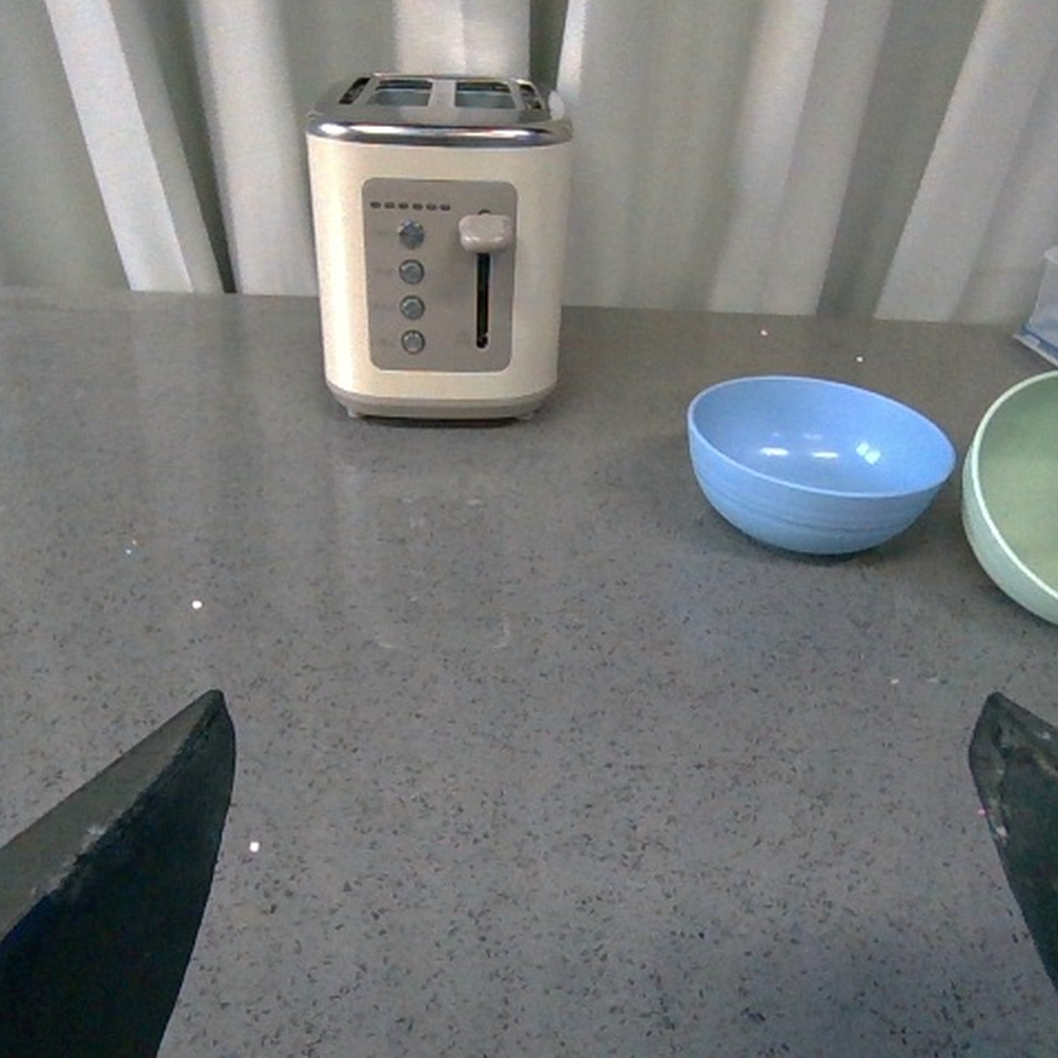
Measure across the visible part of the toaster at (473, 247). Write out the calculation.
Actual size ≈ 14.2 cm
Edge pixels: (317, 243), (563, 250)
Size in pixels = √((563 - 317)² + (250 - 243)²) = 246 px
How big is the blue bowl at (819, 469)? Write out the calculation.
Actual size ≈ 13.4 cm
Edge pixels: (693, 465), (952, 465)
Size in pixels = 952 - 693 = 259 px
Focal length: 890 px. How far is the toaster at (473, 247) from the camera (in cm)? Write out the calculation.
Distance from the camera = focal length × actual size / size in pixels = 890 × 14.2 / 246 = 51.4 cm
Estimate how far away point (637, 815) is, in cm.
31.6
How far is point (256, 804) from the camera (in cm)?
31.5
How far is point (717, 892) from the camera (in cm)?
29.0
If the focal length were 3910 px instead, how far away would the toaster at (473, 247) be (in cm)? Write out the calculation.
Distance from the camera = focal length × actual size / size in pixels = 3910 × 14.2 / 246 = 225.7 cm
